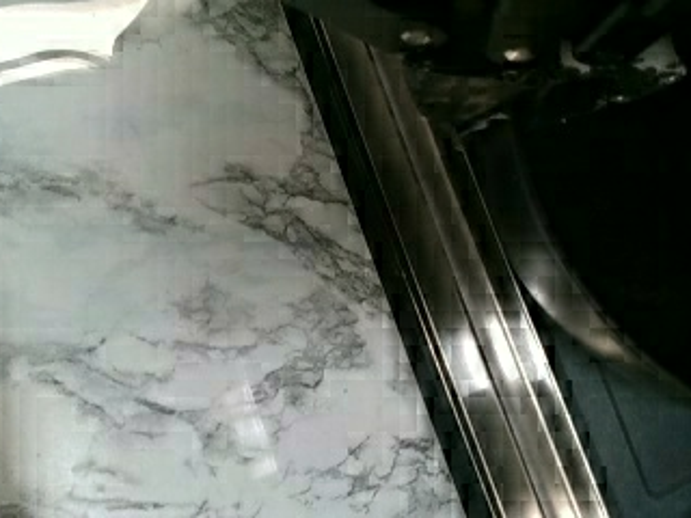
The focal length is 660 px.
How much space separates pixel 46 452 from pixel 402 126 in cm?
14.4

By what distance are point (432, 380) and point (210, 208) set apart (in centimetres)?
9.4

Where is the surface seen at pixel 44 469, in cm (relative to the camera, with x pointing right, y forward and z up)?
(-8.8, 19.8, -6.1)

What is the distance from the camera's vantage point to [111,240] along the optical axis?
0.216 m

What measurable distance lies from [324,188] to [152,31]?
81mm

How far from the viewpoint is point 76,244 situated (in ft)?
0.699

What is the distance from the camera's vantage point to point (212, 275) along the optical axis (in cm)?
22.4

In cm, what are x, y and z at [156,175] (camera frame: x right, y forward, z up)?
(-6.3, 22.5, 2.8)

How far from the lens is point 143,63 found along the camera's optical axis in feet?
0.760

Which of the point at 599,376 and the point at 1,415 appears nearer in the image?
the point at 1,415

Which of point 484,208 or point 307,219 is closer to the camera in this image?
point 484,208

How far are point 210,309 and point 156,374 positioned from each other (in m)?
0.026

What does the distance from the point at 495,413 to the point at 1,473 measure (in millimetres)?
145

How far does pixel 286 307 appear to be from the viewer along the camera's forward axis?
229mm

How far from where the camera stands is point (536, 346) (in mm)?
201

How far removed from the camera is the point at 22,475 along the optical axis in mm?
197

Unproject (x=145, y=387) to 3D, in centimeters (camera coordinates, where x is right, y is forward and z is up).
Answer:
(-6.2, 21.0, -4.0)

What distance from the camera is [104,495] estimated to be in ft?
0.661

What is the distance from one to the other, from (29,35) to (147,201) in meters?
0.067

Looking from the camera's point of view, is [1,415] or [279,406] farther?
[279,406]

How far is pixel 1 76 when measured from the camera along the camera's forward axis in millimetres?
217
